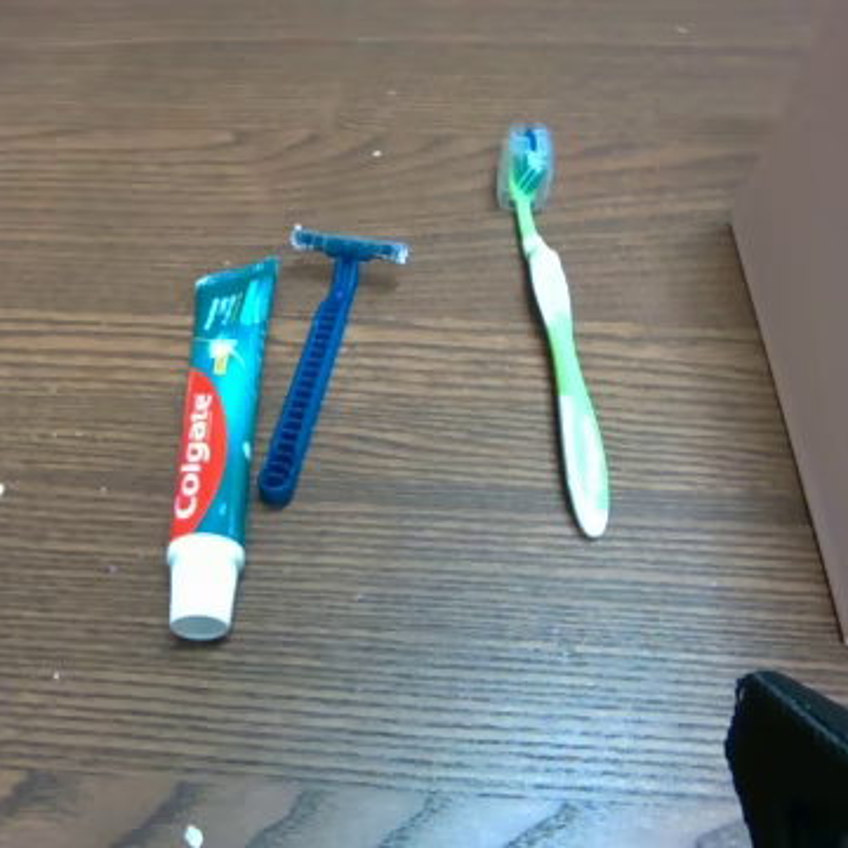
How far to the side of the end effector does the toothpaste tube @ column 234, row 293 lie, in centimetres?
4.4 cm to the left

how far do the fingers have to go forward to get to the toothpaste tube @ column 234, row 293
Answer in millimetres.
191 mm

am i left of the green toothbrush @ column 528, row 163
yes

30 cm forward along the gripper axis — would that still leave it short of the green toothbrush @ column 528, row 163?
no

